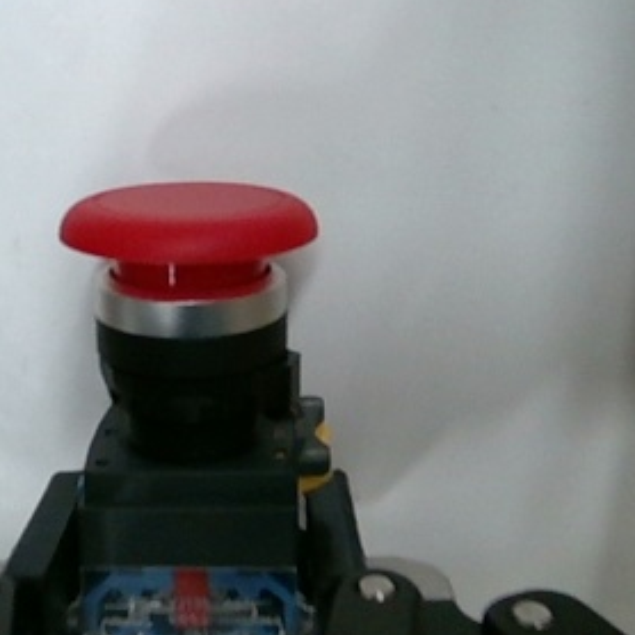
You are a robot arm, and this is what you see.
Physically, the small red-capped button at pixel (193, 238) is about 38mm in length.
